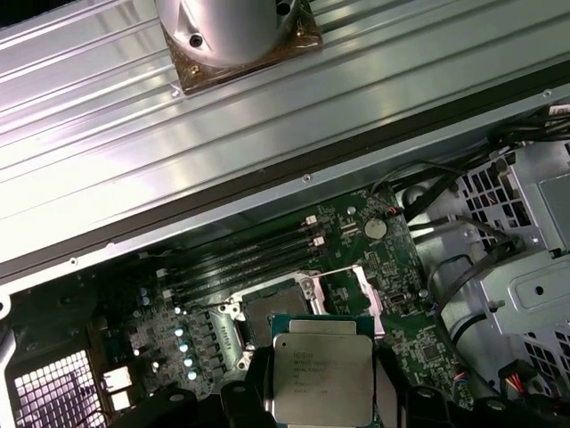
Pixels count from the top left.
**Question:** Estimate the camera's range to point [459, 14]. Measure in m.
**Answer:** 0.37 metres

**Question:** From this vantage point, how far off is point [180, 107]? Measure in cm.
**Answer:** 38 centimetres

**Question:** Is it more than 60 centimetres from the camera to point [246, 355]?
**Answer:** no

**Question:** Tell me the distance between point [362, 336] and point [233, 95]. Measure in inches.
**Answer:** 12 inches

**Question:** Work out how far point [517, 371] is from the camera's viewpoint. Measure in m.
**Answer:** 0.28 metres

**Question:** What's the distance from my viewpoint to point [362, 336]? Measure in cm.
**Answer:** 14 centimetres

